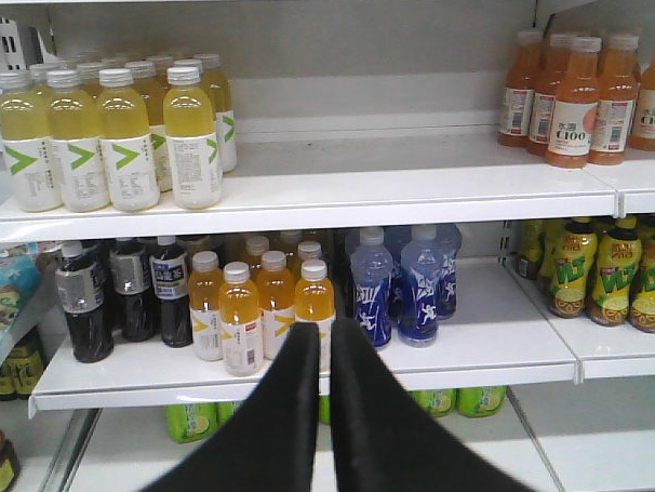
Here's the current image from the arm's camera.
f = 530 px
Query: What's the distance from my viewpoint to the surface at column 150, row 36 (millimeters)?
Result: The surface at column 150, row 36 sits about 941 millimeters away.
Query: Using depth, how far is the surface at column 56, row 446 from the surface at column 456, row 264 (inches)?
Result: My estimate is 35 inches.
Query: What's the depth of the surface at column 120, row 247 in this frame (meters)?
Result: The surface at column 120, row 247 sits about 0.89 meters away.
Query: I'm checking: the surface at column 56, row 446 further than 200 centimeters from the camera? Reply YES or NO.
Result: NO
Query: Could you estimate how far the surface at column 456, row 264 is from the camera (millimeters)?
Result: About 1176 millimeters.
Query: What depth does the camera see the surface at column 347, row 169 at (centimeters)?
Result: I'd estimate 91 centimeters.
